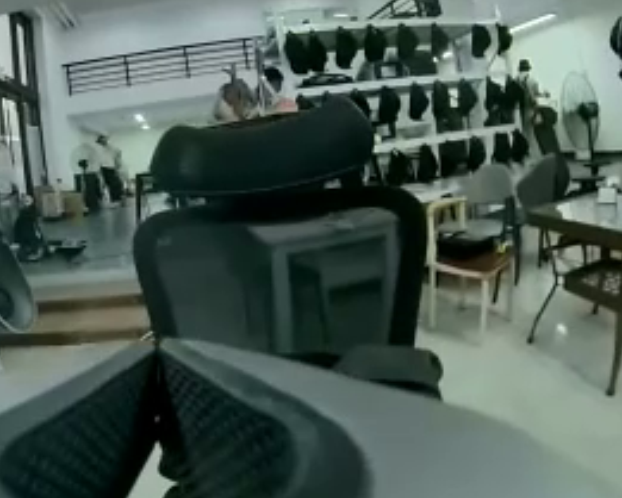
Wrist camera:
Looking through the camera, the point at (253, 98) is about 2.37 metres away.
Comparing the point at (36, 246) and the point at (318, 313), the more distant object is the point at (36, 246).
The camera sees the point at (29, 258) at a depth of 2.74 metres.
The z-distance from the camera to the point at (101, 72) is 4.18 metres.
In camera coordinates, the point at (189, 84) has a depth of 4.69 metres.
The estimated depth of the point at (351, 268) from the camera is 0.66 metres.
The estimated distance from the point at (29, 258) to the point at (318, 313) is 3.35 metres.
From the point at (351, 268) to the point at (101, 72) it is 5.32 metres.
